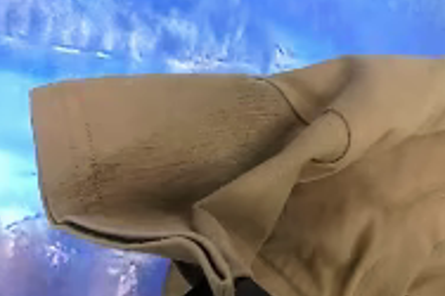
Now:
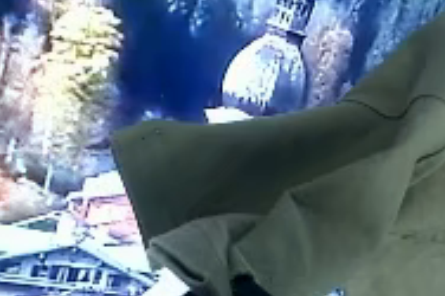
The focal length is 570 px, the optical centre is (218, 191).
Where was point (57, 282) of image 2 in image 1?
out of view
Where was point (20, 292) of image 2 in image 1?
out of view
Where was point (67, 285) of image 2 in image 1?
out of view
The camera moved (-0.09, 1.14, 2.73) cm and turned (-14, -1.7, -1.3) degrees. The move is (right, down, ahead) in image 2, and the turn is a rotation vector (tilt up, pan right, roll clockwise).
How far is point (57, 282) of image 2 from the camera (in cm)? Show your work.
Same point in image 1: out of view, so can't triangulate
Depth by eye: about 26.3 cm
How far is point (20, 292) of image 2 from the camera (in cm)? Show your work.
Same point in image 1: out of view, so can't triangulate
Depth by eye: about 25.9 cm
